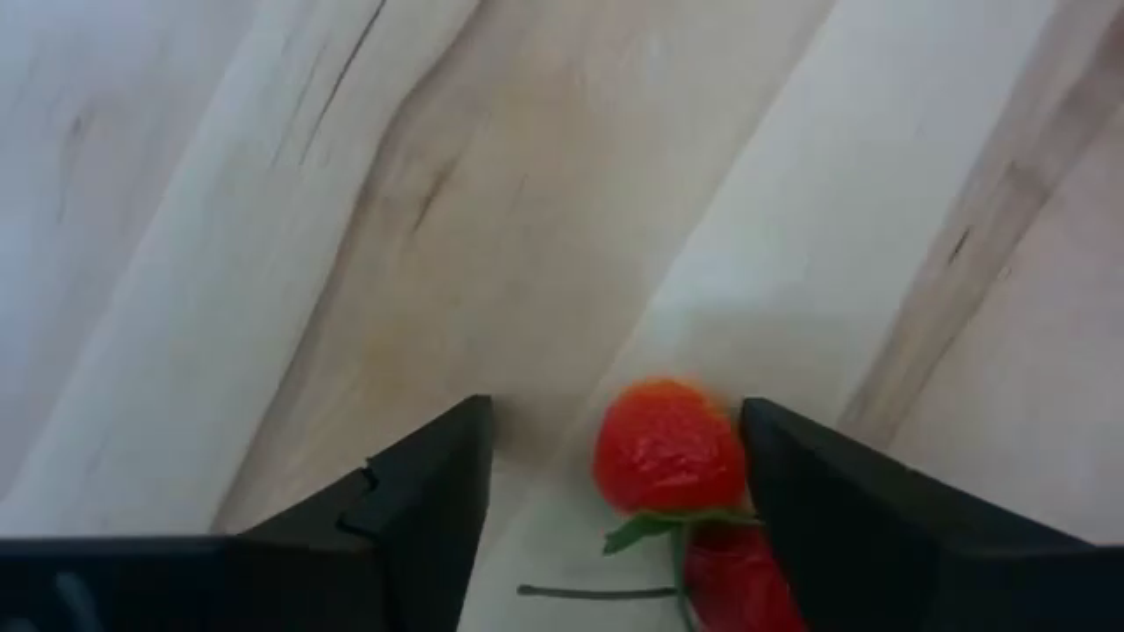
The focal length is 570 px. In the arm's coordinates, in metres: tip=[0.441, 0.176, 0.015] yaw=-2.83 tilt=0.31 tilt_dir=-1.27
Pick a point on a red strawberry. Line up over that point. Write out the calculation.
Red strawberry: at (668, 446)
Going straight down, the gripper lands at: (619, 420)
Gap right in the image ≈ 0.007 m
Gap up in the image ≈ -0.001 m
Image right, in the arm's axes = (cos(yaw), sin(yaw)) = (cos(-2.83), sin(-2.83)) = (-0.952, -0.307)
Image up, in the arm's axes = (-sin(yaw), cos(yaw)) = (0.307, -0.952)
Move = gap right × image right + gap up × image up = 0.007 × (-0.952, -0.307) + (-0.001) × (0.307, -0.952) = (-0.007, -0.001) m
Goal = tip + move = (0.441, 0.176) + (-0.007, -0.001) = (0.434, 0.175) m
Length of the move = √((-0.007)² + (-0.001)²) = 0.007 m
Lined up to begin with (within 0.02 m)? 0.007 < 0.02, so yes
